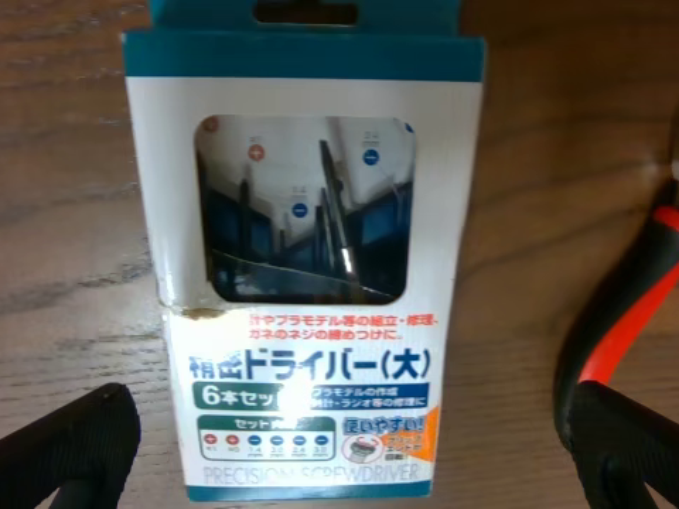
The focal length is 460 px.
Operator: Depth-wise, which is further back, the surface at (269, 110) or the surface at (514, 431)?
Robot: the surface at (514, 431)
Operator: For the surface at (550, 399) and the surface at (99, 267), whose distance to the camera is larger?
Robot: the surface at (550, 399)
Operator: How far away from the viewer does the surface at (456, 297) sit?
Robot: roughly 5.6 inches
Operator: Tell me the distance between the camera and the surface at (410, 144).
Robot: roughly 4.1 inches
